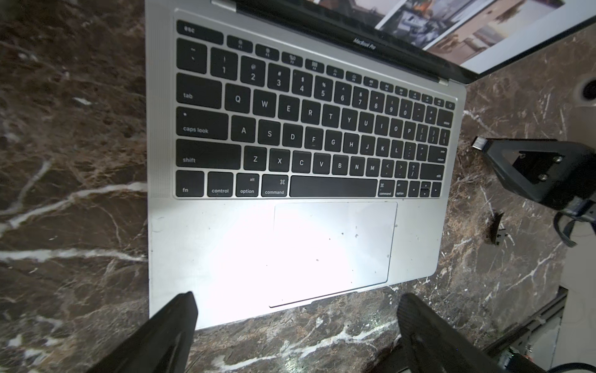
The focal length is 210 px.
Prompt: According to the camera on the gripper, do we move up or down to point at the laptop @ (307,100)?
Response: Up.

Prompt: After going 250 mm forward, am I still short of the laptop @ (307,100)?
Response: No.

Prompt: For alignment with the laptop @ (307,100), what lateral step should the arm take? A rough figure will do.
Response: Right: 9 mm.

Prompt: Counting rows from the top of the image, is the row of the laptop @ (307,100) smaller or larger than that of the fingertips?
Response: Smaller.

